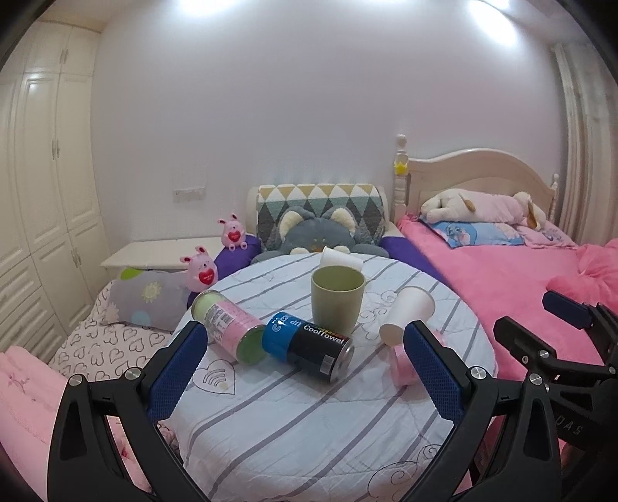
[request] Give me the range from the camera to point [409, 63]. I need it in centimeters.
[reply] approx. 96 centimeters
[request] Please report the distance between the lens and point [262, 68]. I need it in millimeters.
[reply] approx. 1020 millimeters
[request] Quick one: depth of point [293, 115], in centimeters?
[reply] approx. 115 centimeters
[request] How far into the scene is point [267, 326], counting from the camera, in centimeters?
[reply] approx. 31 centimeters
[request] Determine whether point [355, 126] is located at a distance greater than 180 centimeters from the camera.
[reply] nope
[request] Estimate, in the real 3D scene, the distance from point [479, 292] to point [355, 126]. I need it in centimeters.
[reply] approx. 103 centimeters
